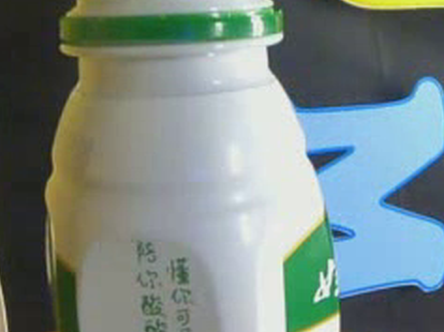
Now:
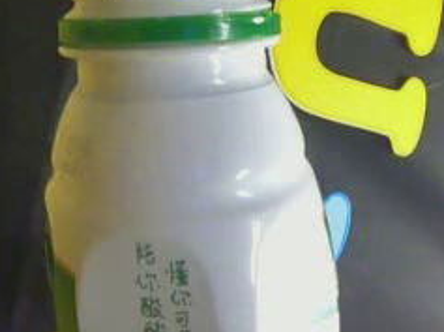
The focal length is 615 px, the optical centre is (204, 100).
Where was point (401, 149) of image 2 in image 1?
out of view
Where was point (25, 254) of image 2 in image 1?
hidden
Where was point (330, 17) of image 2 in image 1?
out of view
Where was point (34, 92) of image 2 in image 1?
hidden
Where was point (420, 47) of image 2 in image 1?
out of view
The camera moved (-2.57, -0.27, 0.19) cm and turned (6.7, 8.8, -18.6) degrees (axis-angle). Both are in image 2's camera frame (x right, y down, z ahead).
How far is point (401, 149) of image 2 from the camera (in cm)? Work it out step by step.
In image 1: out of view, so can't triangulate
Depth ≈ 89.9 cm
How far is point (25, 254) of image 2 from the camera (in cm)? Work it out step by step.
In image 1: hidden, so can't triangulate
Depth ≈ 73.9 cm
